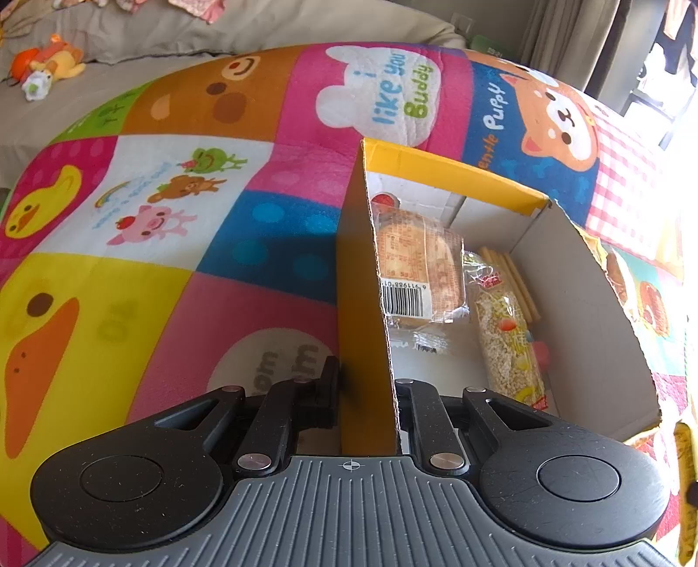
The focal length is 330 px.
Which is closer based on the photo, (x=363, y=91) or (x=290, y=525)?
(x=290, y=525)

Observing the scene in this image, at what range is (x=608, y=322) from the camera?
143mm

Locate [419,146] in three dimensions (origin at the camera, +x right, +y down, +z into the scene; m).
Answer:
(0.073, -0.150, 0.318)

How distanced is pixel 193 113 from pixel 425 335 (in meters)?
0.324

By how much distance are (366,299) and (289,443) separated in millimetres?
62

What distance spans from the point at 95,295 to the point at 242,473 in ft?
0.591

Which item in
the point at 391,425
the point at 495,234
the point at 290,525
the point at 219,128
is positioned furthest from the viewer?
the point at 219,128

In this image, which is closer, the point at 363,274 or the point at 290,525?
the point at 290,525

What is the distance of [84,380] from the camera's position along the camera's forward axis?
4.93 inches

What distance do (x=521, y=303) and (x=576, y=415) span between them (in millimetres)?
85

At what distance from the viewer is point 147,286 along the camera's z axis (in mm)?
173

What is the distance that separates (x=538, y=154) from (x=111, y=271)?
0.436 m

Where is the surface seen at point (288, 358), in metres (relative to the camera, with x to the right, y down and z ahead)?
(-0.032, 0.036, 0.164)

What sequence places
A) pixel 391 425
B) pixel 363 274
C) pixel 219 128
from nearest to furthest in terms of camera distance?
pixel 391 425 → pixel 363 274 → pixel 219 128

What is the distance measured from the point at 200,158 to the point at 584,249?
352 mm

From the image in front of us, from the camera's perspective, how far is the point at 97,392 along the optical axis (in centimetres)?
12.4

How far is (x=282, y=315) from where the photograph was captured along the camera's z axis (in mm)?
179

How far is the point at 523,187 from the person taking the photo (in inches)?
7.62

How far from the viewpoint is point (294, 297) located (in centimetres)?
18.8

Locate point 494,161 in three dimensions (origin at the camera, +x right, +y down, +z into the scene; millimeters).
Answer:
(161, -143, 322)

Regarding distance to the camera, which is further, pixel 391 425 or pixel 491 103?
pixel 491 103

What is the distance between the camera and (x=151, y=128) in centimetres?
28.5

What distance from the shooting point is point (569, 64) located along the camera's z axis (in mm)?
500
